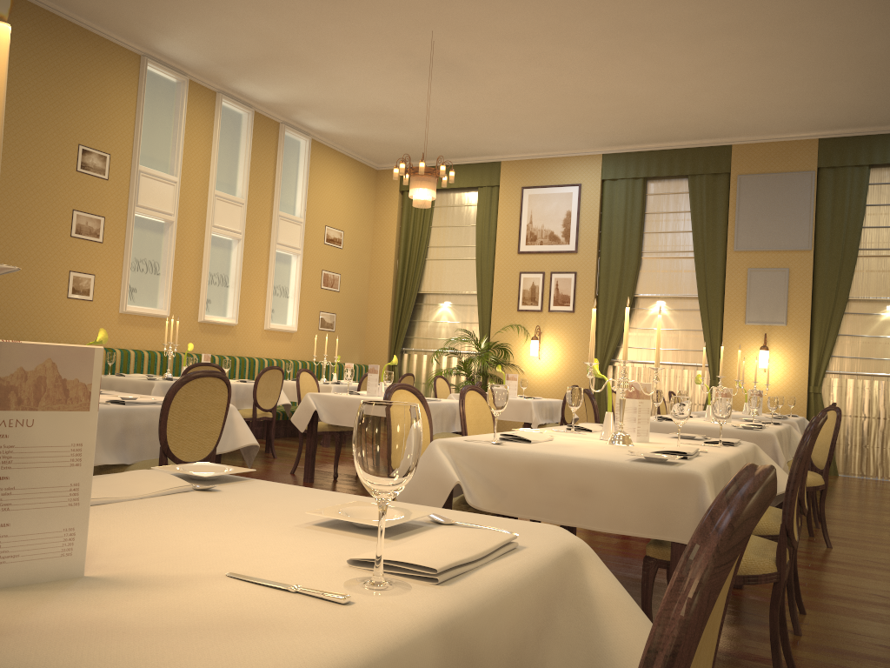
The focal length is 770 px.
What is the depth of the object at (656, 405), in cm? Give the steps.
Opposite edges: (657, 388), (657, 418)
Physical size ≈ 22.3 cm
Apparent size = 418 - 388 = 30 px
Distance from the camera = focal length * physical size / apparent size = 770 * 22.3 / 30 = 572.4 cm
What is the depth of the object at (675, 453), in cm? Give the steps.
Opposite edges: (650, 452), (698, 454)
Physical size ≈ 18.4 cm
Apparent size = sqrt((698 - 650)^2 + (454 - 452)^2) = 48 px
Distance from the camera = focal length * physical size / apparent size = 770 * 18.4 / 48 = 295.2 cm
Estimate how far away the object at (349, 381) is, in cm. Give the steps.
Opposite edges: (350, 364), (349, 394)
Physical size ≈ 26.3 cm
Apparent size = sqrt((350 - 349)^2 + (394 - 364)^2) = 30 px
Distance from the camera = focal length * physical size / apparent size = 770 * 26.3 / 30 = 675.0 cm
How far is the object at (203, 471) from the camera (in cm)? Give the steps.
Opposite edges: (162, 471), (252, 468)
Physical size ≈ 19.6 cm
Apparent size = sqrt((252 - 162)^2 + (471 - 468)^2) = 90 px
Distance from the camera = focal length * physical size / apparent size = 770 * 19.6 / 90 = 167.7 cm
